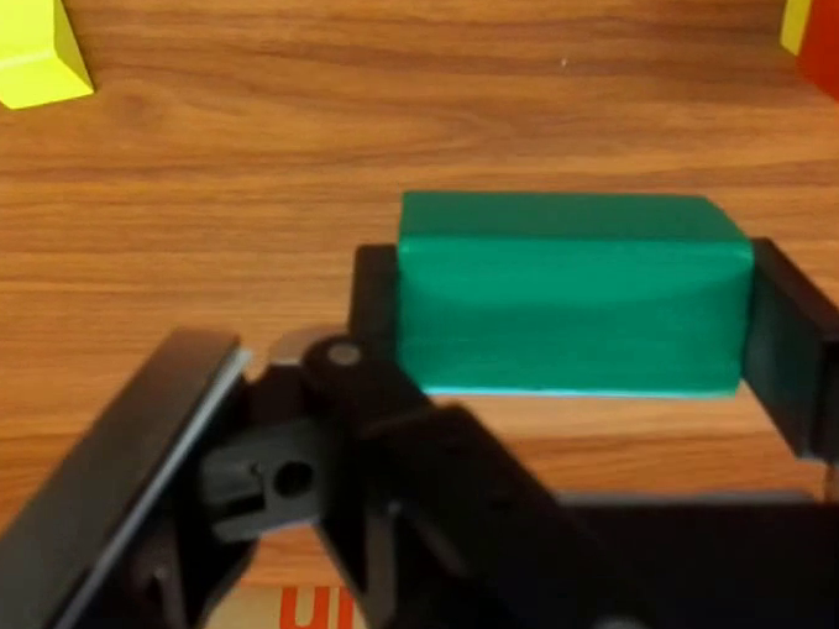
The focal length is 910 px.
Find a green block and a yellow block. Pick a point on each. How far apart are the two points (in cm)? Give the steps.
Green block: pixel (570, 293), depth ~ 15.2 cm
Yellow block: pixel (20, 46), depth ~ 27.3 cm
Gap in the image plane ~ 15.7 cm
Depth gap = 27.3 - 15.2 = 12.1 cm
Straight-line distance = sqrt(gap in the image plane**2 + depth gap**2) = sqrt(15.7**2 + 12.1**2) = 19.8 cm
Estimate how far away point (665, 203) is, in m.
0.171
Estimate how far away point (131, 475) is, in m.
0.096
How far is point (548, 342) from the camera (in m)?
0.154
